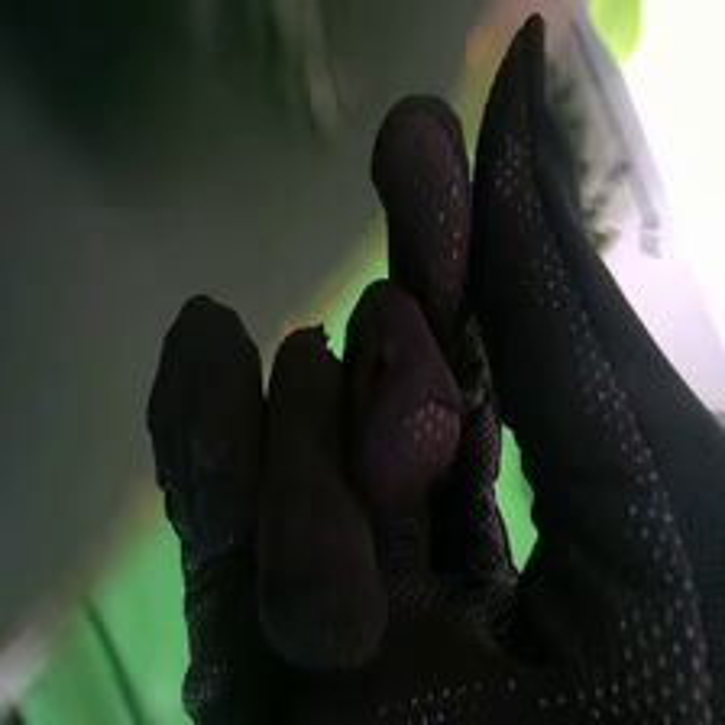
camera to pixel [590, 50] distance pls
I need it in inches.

Around 91.9 inches.

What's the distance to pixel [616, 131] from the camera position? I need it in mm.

It's about 2379 millimeters away.

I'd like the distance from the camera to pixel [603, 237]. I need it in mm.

I'd estimate 2566 millimeters.

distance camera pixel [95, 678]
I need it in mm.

Approximately 1154 millimeters.

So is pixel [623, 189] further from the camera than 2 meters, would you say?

Yes

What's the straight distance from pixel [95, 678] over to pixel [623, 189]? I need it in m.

approx 3.134 meters

